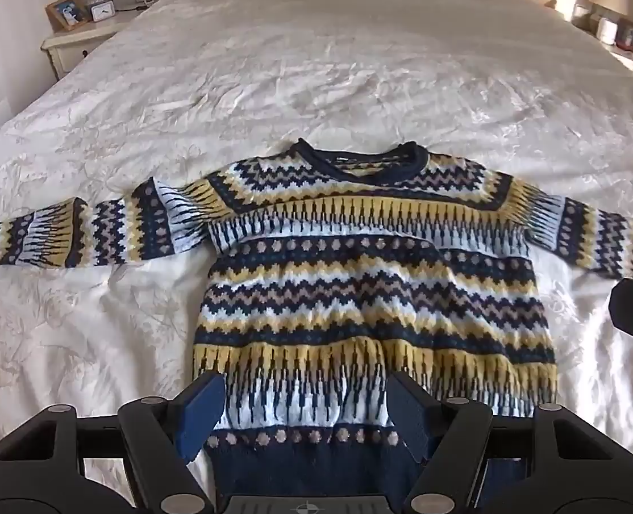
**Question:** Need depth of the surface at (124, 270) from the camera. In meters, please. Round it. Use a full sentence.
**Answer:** Relative to the camera, the surface at (124, 270) sits at a depth of 0.47 m.

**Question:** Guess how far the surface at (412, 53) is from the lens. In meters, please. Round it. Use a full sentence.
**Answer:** From the viewpoint of this photo, the surface at (412, 53) is 0.95 m away.

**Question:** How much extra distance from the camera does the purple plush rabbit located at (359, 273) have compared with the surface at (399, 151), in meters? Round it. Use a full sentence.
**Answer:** I can't see the purple plush rabbit here.

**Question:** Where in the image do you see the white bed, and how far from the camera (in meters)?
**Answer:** (311, 74), 0.82 m

